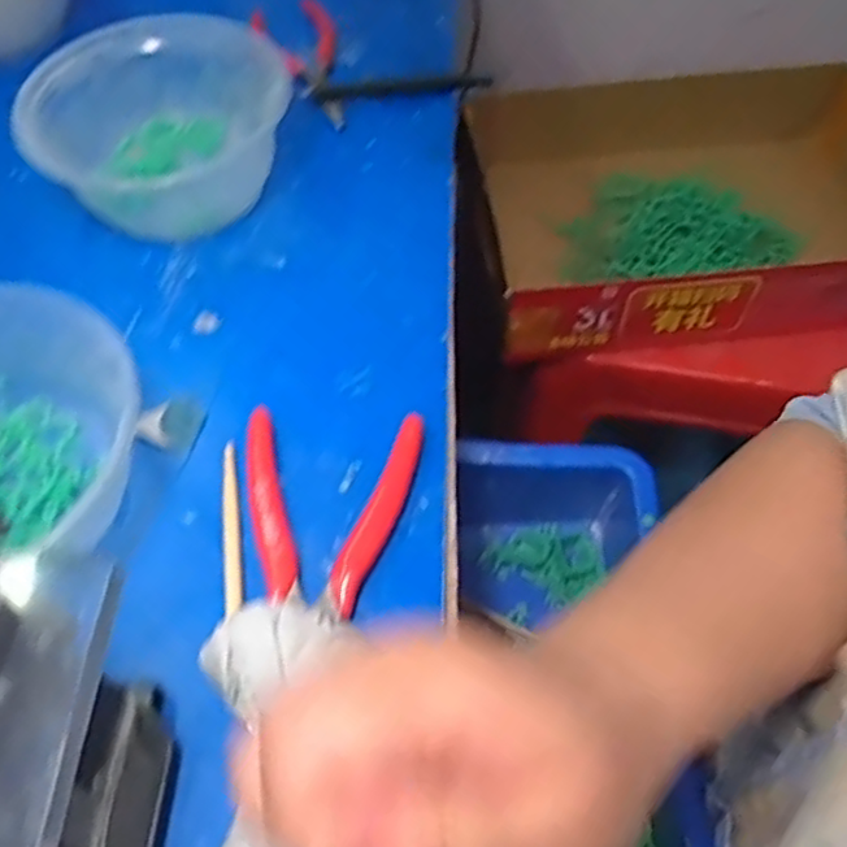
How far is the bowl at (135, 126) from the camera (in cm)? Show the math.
Endpoints: (10, 112), (285, 112)
Physical size ≈ 14.9 cm
Apparent size = 285 - 10 = 275 px
Focal length ≈ 800 px
Distance from the camera = focal length * physical size / apparent size = 800 * 14.9 / 275 = 43.3 cm
